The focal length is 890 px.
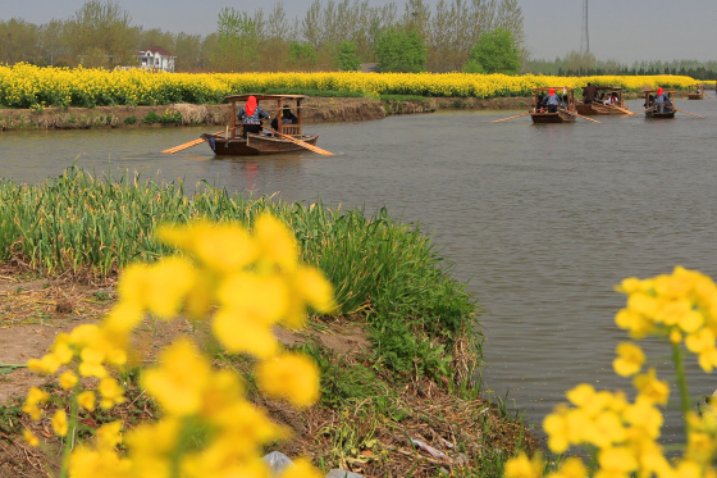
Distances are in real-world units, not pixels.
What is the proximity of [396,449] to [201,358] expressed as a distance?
13.9 feet

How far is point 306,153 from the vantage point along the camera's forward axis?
22.1 meters

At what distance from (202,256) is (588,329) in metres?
7.06

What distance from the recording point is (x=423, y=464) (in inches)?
186

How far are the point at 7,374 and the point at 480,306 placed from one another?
15.3 feet

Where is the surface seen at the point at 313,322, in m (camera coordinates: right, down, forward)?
(-0.31, 0.55, 5.91)

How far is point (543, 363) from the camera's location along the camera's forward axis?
21.5 feet

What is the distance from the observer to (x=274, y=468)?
3.97 meters

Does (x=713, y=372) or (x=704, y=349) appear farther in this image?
(x=713, y=372)

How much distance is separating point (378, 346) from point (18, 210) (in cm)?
311

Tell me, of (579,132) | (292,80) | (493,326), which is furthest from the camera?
(292,80)

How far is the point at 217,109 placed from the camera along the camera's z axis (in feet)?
113

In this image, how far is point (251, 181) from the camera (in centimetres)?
1702

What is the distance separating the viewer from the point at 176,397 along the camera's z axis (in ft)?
2.01

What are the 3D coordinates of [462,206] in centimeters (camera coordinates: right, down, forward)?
(167, -53, 1455)

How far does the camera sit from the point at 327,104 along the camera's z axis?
3817 centimetres

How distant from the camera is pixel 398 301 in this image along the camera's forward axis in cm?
637

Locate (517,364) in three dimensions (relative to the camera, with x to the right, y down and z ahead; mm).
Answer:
(1129, 890, 6544)

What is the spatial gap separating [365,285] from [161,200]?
2266 millimetres

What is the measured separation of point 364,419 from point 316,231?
7.45 ft

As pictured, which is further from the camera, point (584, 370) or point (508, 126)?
point (508, 126)

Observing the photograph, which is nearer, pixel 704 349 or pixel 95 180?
pixel 704 349

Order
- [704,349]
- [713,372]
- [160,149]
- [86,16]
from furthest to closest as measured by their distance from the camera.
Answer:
[86,16] → [160,149] → [713,372] → [704,349]
